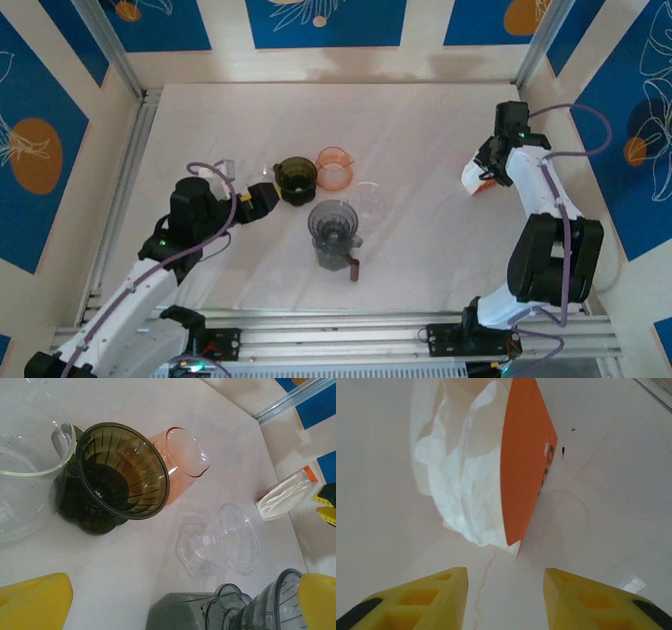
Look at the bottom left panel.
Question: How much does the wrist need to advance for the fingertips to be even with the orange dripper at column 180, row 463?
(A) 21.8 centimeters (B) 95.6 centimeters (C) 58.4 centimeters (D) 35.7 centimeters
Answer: (A)

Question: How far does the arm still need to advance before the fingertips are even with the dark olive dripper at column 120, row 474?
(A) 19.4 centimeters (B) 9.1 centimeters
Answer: (A)

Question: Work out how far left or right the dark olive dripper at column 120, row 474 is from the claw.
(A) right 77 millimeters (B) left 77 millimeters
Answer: (B)

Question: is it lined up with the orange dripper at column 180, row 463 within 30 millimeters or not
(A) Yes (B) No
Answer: (A)

